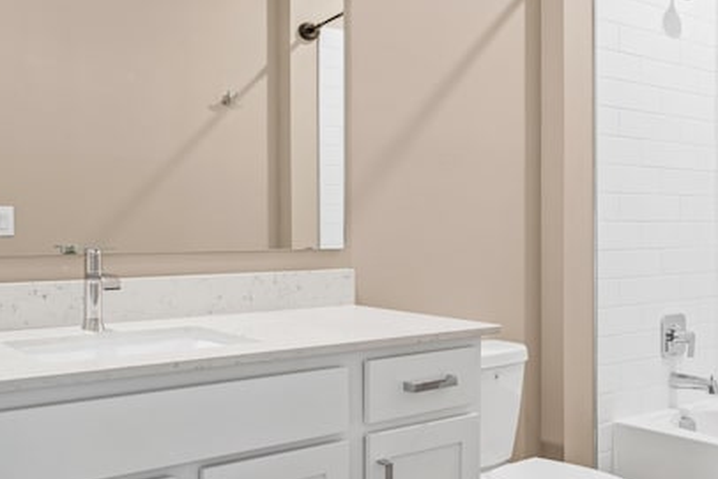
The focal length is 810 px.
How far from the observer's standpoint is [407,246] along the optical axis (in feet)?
7.91

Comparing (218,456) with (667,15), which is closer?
(218,456)

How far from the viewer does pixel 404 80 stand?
7.83 feet

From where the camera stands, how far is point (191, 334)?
1797mm

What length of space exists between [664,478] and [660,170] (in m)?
1.12

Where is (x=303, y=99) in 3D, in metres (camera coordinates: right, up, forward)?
(-0.15, 0.37, 2.17)

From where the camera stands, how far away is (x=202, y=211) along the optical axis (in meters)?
2.01

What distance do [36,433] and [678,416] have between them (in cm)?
248

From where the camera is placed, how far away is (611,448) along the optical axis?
9.52 feet

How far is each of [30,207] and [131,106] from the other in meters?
0.33

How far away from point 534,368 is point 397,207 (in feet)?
2.73

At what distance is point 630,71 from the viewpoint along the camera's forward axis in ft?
9.72

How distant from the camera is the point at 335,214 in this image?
2.24 metres

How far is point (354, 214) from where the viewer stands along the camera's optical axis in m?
2.29

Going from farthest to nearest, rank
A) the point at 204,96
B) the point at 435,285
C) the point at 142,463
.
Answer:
the point at 435,285 → the point at 204,96 → the point at 142,463

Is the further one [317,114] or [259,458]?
[317,114]

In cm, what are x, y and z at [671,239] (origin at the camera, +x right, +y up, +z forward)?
(118, 0, 311)

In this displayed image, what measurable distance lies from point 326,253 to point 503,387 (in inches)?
24.6

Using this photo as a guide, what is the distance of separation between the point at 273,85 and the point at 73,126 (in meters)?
0.54

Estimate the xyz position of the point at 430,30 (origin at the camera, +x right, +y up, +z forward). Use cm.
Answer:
(21, 63, 245)

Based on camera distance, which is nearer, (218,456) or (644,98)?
(218,456)

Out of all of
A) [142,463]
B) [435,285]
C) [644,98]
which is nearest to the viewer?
[142,463]

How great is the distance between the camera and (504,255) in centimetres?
268
